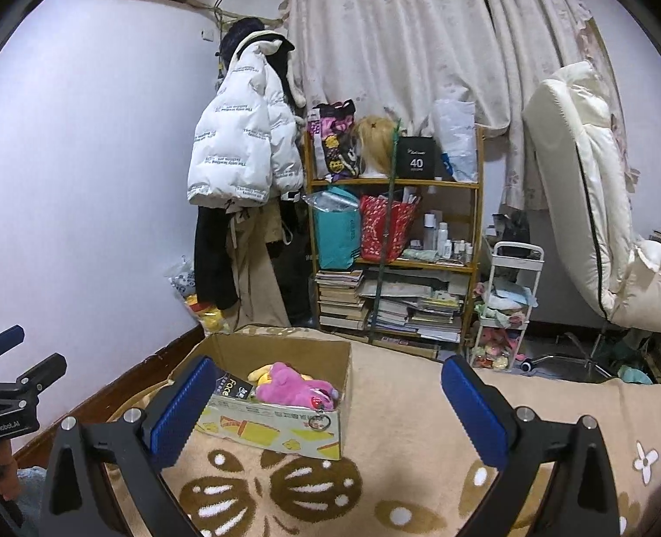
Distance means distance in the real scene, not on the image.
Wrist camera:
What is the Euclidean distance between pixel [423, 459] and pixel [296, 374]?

~8.5 inches

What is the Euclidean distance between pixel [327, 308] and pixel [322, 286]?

~4.5 inches

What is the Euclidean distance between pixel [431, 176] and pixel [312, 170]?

~18.4 inches

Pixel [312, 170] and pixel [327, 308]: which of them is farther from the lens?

Pixel [327, 308]

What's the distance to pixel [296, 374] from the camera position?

~12.7 inches

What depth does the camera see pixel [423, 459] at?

~11.0 inches

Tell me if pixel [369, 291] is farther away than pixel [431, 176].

Yes

